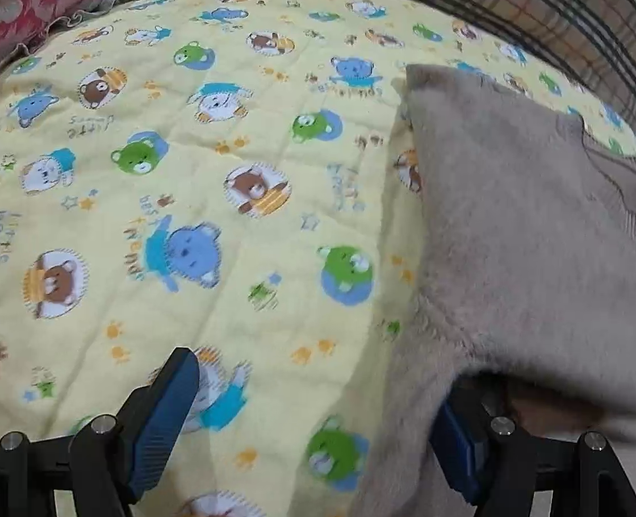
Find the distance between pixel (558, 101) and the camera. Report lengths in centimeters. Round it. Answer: It's about 23 cm away.
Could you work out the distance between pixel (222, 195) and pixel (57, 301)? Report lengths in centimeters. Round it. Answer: The distance is about 8 cm.
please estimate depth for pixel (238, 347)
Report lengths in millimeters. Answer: Looks like 110 mm.
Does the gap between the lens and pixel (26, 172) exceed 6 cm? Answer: Yes
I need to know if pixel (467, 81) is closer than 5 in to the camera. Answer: No
